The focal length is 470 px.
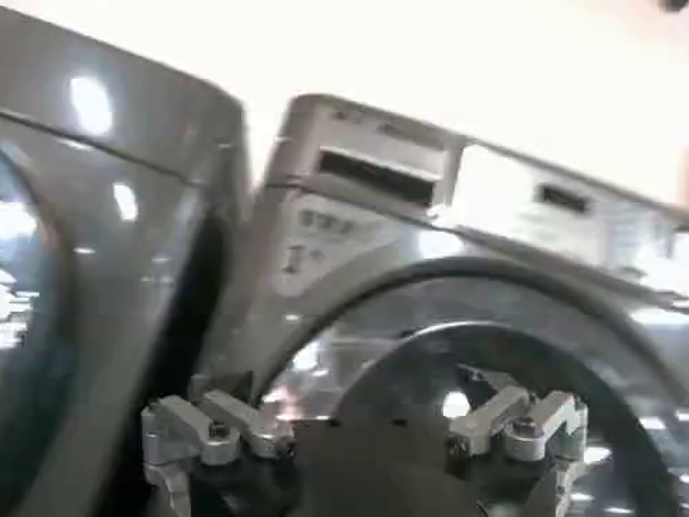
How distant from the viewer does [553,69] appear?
1.662 metres

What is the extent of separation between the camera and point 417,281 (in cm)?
54.4

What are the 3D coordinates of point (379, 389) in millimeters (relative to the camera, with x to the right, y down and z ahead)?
(38, 144, 509)

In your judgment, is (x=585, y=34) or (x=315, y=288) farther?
(x=585, y=34)

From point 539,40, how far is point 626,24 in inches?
16.73

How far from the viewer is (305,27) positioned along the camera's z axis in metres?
1.473

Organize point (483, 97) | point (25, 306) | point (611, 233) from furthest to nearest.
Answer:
point (483, 97) → point (611, 233) → point (25, 306)

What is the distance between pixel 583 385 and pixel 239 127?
53.2 cm

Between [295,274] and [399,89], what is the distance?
1140 millimetres

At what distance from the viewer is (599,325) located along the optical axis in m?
0.571

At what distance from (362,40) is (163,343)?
131.0 cm

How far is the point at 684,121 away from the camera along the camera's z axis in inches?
69.00

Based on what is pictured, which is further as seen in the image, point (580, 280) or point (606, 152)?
point (606, 152)

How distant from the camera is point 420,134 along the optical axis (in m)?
0.590

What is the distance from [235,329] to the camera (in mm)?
503

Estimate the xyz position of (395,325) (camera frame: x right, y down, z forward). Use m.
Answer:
(0.057, 0.076, 0.527)

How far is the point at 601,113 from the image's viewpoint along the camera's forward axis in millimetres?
1665

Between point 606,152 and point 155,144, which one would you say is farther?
point 606,152

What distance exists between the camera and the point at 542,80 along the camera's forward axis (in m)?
1.636

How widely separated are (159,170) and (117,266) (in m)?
0.122

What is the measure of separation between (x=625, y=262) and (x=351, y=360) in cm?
37.8

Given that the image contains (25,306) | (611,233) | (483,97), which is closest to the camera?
(25,306)

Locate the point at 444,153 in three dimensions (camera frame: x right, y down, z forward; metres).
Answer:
(0.124, -0.130, 0.587)
